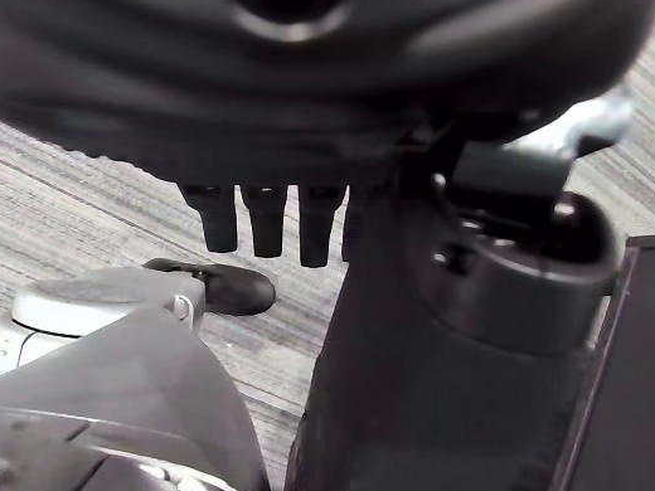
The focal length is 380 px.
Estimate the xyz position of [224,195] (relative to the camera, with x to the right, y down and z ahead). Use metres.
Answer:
(-0.033, -0.016, 0.120)

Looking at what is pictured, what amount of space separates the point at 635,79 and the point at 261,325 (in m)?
0.911

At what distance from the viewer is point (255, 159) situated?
70 millimetres

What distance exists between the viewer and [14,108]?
5.9 cm

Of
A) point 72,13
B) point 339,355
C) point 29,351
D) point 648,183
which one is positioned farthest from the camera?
point 648,183

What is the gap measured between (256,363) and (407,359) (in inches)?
23.11

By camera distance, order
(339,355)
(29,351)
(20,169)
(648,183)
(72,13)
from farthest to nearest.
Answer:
(648,183), (20,169), (29,351), (339,355), (72,13)

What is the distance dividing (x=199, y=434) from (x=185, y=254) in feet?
1.654

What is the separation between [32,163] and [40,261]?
136mm

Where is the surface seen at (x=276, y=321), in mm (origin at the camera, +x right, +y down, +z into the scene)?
(-85, 126, 617)

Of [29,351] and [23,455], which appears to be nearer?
[23,455]

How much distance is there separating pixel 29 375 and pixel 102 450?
0.128ft

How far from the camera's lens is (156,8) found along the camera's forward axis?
1.78 inches

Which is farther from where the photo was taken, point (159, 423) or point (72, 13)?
point (159, 423)

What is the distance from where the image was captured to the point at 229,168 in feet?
0.241

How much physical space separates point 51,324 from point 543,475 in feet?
1.836

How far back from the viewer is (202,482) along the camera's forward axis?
0.066m

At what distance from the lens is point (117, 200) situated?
21.04 inches

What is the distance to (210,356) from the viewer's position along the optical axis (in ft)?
0.496

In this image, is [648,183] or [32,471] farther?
[648,183]

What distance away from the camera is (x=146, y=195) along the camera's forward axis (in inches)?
21.40

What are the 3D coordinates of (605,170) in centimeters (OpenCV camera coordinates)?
(56.7, -15.3, 80.6)

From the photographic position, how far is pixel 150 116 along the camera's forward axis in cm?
5.8
